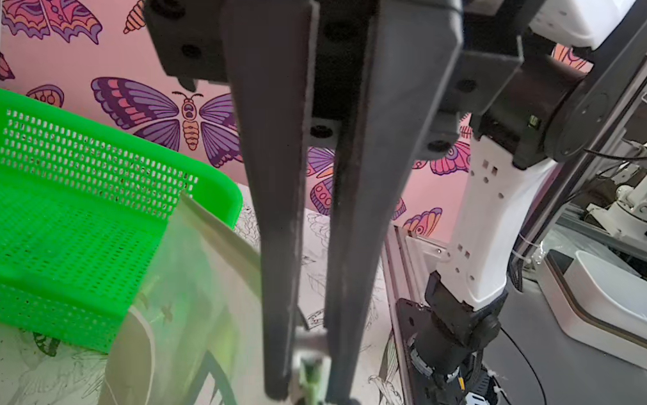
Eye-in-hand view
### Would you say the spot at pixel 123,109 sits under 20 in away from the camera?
No.

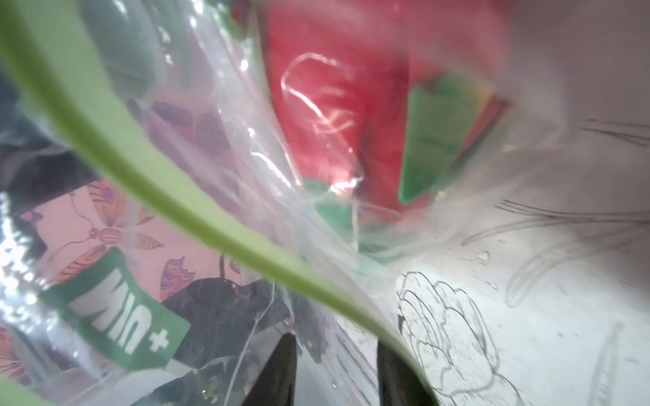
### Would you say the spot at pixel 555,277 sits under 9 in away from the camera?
Yes.

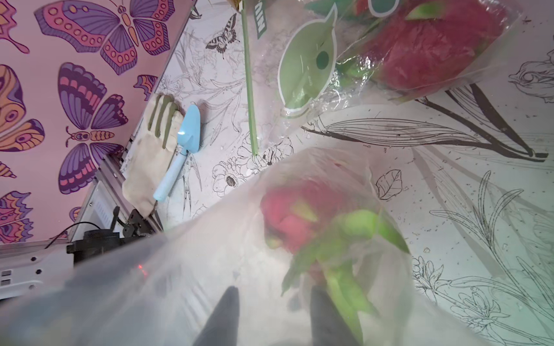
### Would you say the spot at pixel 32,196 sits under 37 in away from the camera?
Yes.

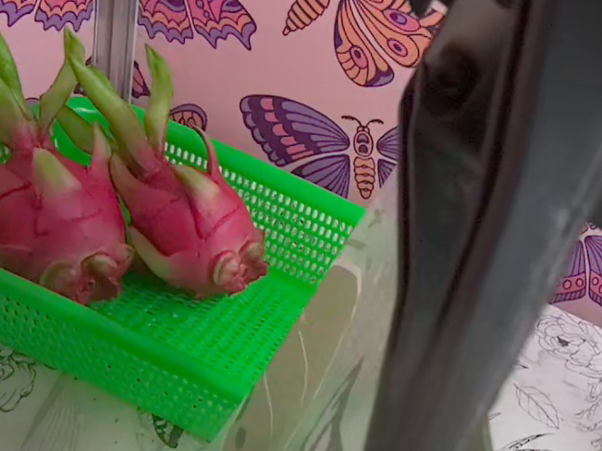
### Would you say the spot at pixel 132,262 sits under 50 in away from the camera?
Yes.

